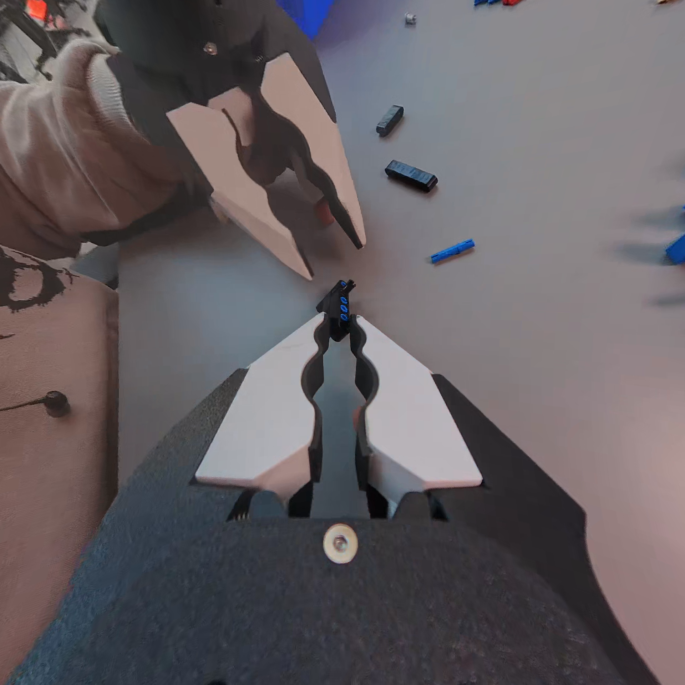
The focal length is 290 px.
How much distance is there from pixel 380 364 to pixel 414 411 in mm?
23

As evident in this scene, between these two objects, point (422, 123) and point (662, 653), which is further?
point (422, 123)

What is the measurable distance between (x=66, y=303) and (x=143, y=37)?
205 mm

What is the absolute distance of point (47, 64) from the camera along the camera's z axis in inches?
119.11

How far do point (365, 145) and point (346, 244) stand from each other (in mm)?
88

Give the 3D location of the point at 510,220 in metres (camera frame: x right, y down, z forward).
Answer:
(0.095, -0.070, 0.163)

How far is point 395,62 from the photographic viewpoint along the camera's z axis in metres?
0.24

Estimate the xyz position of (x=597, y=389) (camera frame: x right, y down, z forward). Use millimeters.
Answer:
(113, 21, 127)

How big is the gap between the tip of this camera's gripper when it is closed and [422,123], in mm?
164

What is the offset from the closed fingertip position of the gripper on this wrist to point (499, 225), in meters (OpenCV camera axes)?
(0.090, -0.053, 0.012)

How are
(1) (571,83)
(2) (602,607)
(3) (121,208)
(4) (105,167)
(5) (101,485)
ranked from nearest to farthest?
(2) (602,607), (1) (571,83), (5) (101,485), (4) (105,167), (3) (121,208)

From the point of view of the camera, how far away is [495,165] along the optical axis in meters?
0.18

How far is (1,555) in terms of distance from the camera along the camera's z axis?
6.03 inches

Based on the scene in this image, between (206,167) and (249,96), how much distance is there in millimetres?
54

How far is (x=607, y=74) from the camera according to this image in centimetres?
16.9

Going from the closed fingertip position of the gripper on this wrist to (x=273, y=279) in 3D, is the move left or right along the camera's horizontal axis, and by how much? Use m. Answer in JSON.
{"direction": "left", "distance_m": 0.051}

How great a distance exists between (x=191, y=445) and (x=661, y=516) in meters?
0.17

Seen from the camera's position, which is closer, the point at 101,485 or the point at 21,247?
the point at 101,485

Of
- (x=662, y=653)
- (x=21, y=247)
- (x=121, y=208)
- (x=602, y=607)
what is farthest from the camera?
(x=21, y=247)

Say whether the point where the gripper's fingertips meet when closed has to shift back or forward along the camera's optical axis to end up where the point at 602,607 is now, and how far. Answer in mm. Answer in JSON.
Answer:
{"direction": "back", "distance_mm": 107}

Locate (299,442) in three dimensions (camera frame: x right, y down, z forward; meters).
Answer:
(-0.011, 0.025, 0.071)

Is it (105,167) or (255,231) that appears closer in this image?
(255,231)

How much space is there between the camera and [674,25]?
16.3 centimetres

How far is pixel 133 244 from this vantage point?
11.67 inches

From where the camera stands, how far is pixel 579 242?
0.15 meters

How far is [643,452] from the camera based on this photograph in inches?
4.57

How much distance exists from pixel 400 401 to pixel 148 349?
237mm
